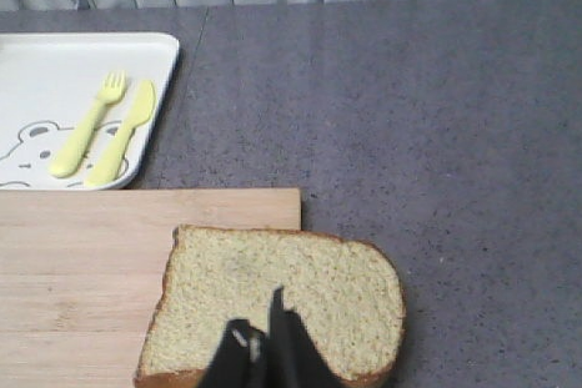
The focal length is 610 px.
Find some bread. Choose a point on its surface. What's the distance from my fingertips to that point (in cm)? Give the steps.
Where the fingertips would meet: at (269, 363), depth ≈ 11.7 cm
Bread: at (222, 277), depth ≈ 36.7 cm
Forward = object depth - fingertip depth = 36.7 - 11.7 = 25.0 cm
Right of the fingertips ≈ -2.1 cm
Down from the fingertips ≈ 1.7 cm
Straight-line distance = sqrt(forward^2 + right^2 + down^2) = sqrt(25.0^2 + (-2.1)^2 + 1.7^2) = 25.1 cm
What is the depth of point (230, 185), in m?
0.483
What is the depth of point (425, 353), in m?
0.357
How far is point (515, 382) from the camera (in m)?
0.339
